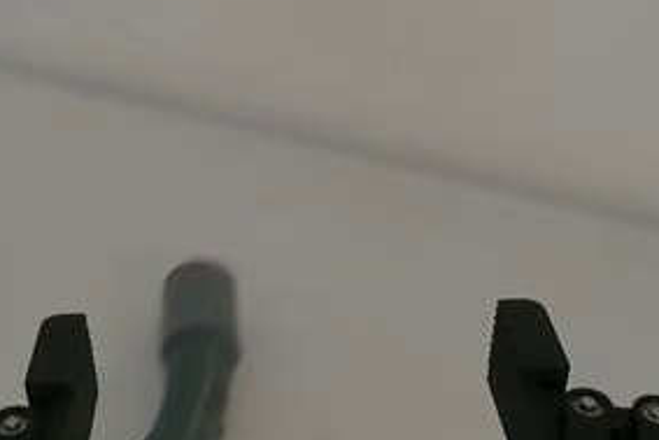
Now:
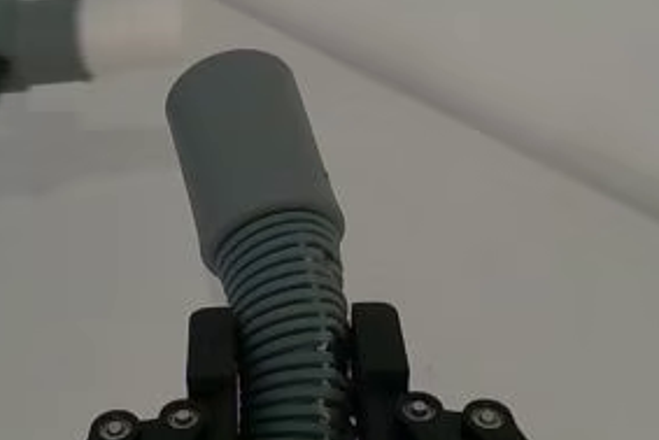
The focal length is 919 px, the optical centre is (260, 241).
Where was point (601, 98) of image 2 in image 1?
[241, 64]
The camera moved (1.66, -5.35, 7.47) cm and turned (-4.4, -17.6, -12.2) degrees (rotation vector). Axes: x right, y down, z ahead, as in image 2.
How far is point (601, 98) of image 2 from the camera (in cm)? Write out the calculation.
Match in image 1: (241, 64)
Lens distortion: small
Without the rotation = (241, 64) rotated by (4.4, 17.6, 12.2) degrees = (581, 10)
Disparity in y = 10 - 98 = -88 px
Pixels from centre = 10 - 241 = -231 px
Depth = (focal length * move down - pixels from centre * move ahead) / disparity = (919 * (-5.35) - (-231) * 7.47) / (-88) = (-4916.65 - (-1725.57)) / (-88) = -3191.08 / (-88) = 36.3 cm
